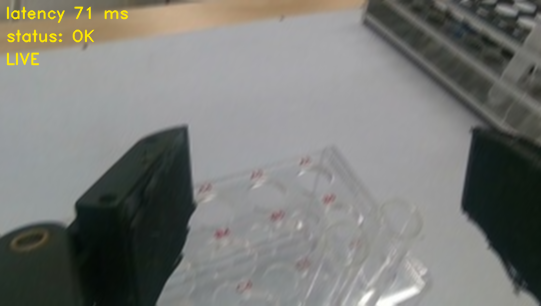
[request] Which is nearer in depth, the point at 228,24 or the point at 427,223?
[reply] the point at 427,223
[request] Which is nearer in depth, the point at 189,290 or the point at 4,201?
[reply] the point at 189,290
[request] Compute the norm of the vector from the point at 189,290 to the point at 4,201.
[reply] 6.6 in
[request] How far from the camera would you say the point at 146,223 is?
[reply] 2.9 in
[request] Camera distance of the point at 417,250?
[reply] 9.5 in
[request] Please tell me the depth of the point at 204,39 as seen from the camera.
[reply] 15.3 in
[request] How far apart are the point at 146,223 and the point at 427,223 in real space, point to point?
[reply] 8.8 in
